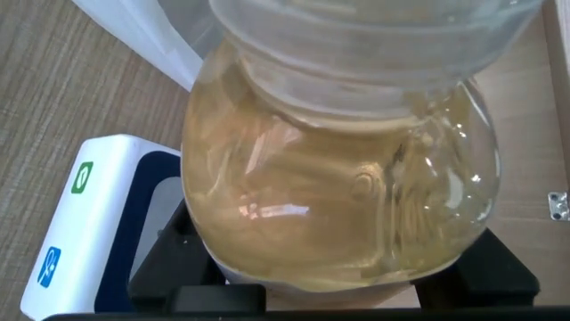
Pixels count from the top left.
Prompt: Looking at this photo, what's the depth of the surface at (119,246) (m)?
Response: 0.137

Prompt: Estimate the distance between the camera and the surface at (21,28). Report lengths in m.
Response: 0.143

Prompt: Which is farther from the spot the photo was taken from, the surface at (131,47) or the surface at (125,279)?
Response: surface at (131,47)

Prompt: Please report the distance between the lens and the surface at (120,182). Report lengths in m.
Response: 0.141

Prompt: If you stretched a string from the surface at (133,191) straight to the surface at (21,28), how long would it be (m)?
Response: 0.098

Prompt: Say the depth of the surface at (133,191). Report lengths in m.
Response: 0.143

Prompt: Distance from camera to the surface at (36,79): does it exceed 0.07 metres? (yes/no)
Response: Yes

